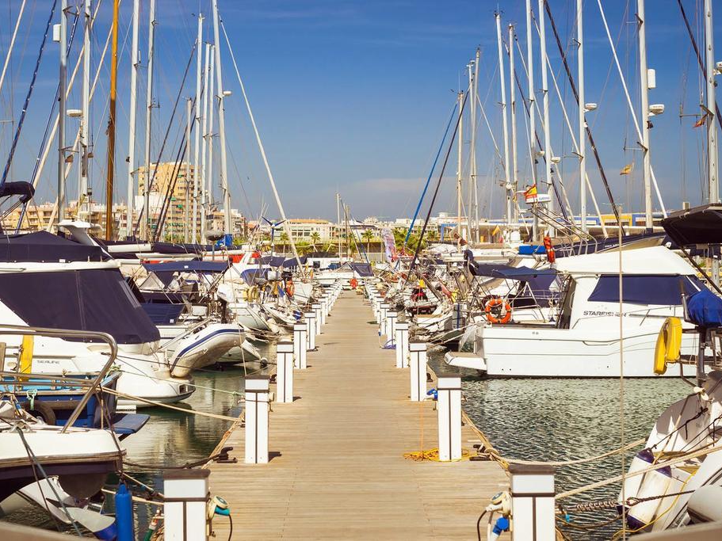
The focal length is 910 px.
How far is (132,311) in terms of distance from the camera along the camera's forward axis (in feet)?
58.6

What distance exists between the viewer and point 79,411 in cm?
895

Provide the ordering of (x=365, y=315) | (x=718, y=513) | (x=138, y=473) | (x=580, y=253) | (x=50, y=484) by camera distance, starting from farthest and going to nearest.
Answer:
(x=365, y=315), (x=580, y=253), (x=138, y=473), (x=50, y=484), (x=718, y=513)

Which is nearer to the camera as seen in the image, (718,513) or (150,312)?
(718,513)

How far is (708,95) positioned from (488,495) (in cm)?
2019

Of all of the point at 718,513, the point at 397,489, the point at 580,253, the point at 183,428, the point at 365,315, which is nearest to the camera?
the point at 718,513

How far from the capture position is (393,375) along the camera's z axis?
1988cm

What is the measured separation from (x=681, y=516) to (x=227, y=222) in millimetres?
32076

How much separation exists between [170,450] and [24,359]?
3.00 meters

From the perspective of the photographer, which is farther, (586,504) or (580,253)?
(580,253)

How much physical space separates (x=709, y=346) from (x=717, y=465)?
3352mm

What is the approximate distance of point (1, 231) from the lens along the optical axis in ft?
69.2

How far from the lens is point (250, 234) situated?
166 ft

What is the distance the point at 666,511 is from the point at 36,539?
24.1ft

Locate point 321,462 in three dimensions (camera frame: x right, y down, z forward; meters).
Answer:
(-0.50, 2.41, 11.37)

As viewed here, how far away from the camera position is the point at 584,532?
32.6 ft

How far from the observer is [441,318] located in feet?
99.3

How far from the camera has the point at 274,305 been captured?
34.1 meters

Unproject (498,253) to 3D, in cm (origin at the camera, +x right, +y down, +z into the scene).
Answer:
(593, -75, 3908)

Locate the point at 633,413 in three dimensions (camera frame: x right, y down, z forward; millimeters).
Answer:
(5458, 2857, 18202)

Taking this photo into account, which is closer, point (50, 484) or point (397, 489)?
point (50, 484)

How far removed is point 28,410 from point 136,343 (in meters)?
5.39

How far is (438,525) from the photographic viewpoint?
8.51 m
